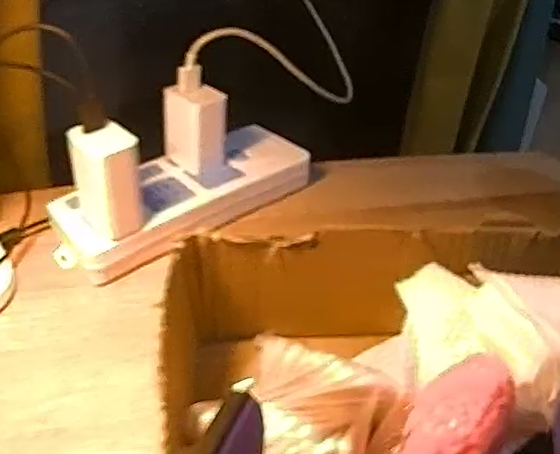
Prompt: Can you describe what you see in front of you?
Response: A white power strip with two white adapters plugged in sits on a table behind an open cardboard box holding pale, crinkled items and something pink.

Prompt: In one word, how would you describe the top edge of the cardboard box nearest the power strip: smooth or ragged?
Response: Ragged

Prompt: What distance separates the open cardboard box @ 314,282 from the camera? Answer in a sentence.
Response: The range from the camera to the open cardboard box @ 314,282 is 0.255 m.

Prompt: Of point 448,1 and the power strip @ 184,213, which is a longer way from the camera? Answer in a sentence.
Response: Given point 448,1 and the power strip @ 184,213, the farther one from the lens is point 448,1.

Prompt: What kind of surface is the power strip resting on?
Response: It is resting on a light brown, wooden-looking tabletop.

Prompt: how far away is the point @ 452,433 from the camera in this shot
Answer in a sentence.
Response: The camera depth at the point @ 452,433 is 0.156 m.

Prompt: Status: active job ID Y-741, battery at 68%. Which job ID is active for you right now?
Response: The active job ID is Y-741.

